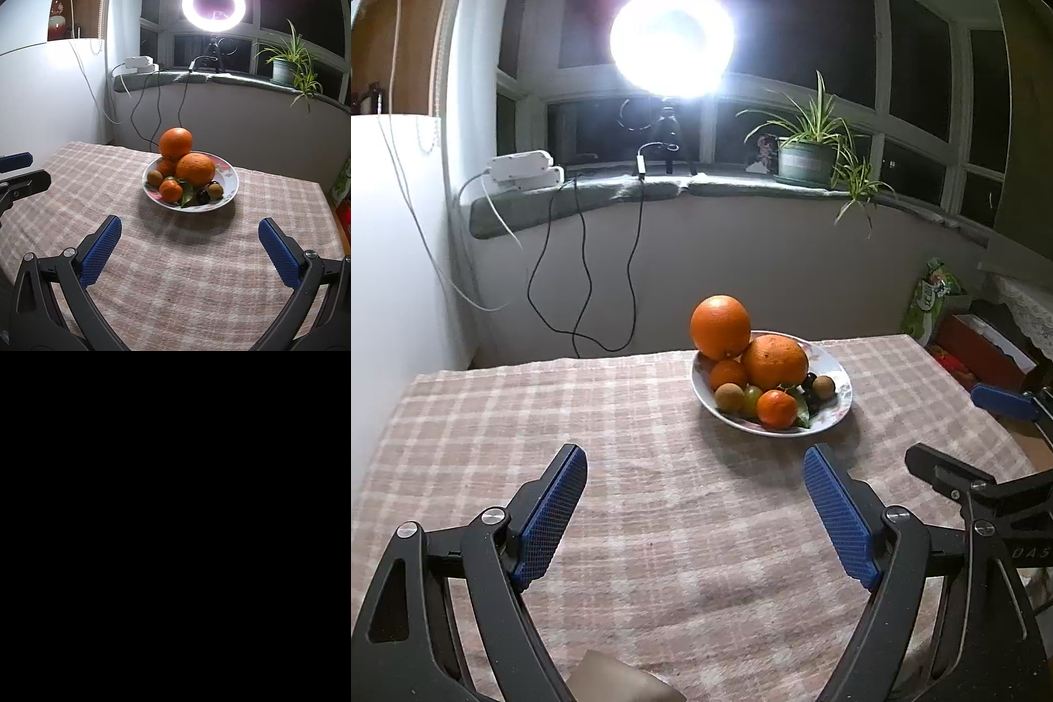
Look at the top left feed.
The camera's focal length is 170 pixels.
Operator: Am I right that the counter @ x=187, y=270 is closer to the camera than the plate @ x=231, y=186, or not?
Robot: Yes.
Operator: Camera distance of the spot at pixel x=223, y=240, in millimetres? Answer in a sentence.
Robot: The spot at pixel x=223, y=240 is at a depth of 232mm.
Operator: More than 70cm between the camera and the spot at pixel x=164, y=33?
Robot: Yes.
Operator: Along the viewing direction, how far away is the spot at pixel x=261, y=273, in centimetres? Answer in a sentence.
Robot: The camera sees the spot at pixel x=261, y=273 at a depth of 17.8cm.
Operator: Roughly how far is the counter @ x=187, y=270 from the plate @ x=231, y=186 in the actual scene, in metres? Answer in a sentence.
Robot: In the real scene, the counter @ x=187, y=270 and the plate @ x=231, y=186 are separated by 0.165m, point to point.
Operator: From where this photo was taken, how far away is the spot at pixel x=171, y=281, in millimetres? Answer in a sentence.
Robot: Measured from the camera, the spot at pixel x=171, y=281 is 183mm away.
